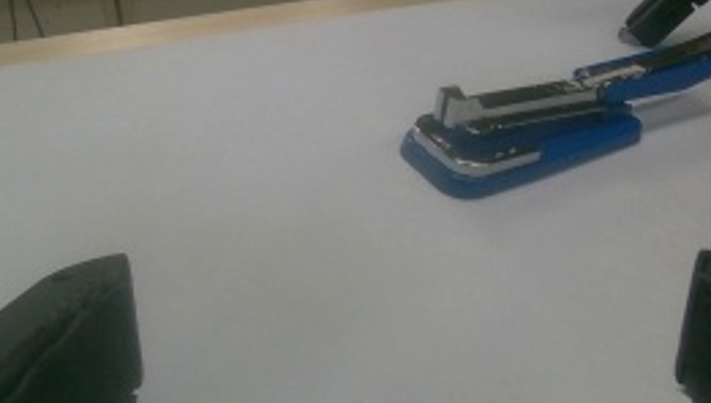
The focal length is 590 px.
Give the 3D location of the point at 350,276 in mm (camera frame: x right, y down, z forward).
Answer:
(-2, 30, 232)

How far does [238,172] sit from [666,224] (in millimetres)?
202

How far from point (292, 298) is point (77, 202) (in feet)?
0.370

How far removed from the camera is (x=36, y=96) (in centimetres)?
33.4

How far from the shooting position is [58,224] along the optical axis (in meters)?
0.247

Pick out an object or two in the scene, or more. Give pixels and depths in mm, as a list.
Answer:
- stapler (535, 129): 299 mm

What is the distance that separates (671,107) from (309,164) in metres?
0.234

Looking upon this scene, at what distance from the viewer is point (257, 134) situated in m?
0.316

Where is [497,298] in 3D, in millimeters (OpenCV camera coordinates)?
(55, 38, 227)

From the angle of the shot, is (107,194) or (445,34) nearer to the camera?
(107,194)

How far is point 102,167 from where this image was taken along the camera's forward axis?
0.930 feet

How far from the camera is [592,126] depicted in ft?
1.038

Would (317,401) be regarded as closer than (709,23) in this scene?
Yes

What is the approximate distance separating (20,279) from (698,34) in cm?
50.1

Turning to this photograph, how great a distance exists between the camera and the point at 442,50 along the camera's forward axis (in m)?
0.422

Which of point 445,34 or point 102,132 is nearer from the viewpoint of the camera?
point 102,132

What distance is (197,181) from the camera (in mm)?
279

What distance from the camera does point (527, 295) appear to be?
0.230 m
